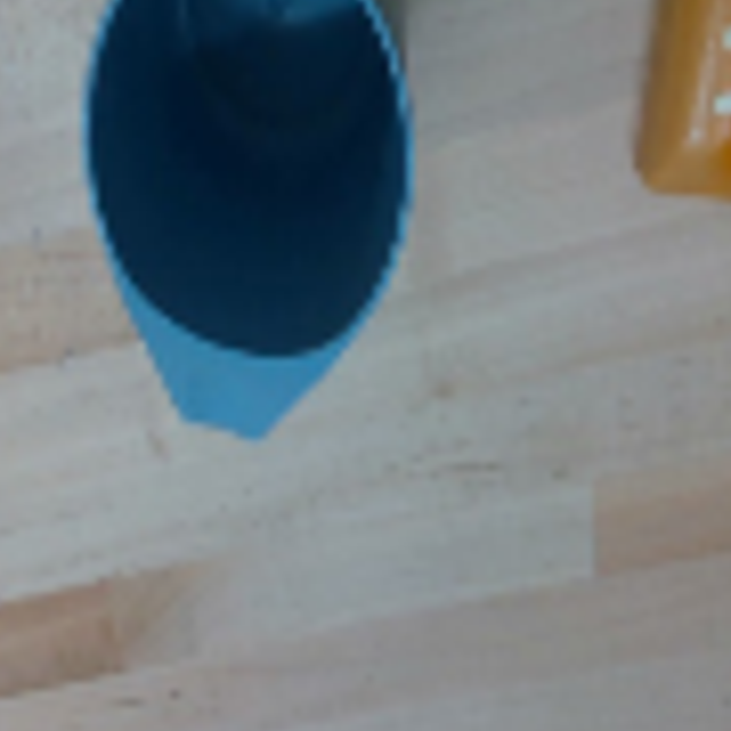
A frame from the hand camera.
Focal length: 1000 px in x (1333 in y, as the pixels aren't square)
From the camera's point of view, is the surface at (x=483, y=588) or the surface at (x=548, y=20) farther away? Answer in a sentence. Answer: Of the surface at (x=548, y=20) and the surface at (x=483, y=588), the more remote from the camera is the surface at (x=483, y=588).
Estimate depth: the surface at (x=726, y=564). Answer in a sentence. Answer: In this image, the depth of the surface at (x=726, y=564) is roughly 39.9 centimeters.
The surface at (x=523, y=296) is it farther from camera than the surface at (x=629, y=694)? Reply YES or NO. Answer: NO.
Using depth, how far is the surface at (x=52, y=109) from the surface at (x=653, y=434)? Answer in a sentence. Answer: Between the surface at (x=52, y=109) and the surface at (x=653, y=434), the distance is 23.5 centimeters.
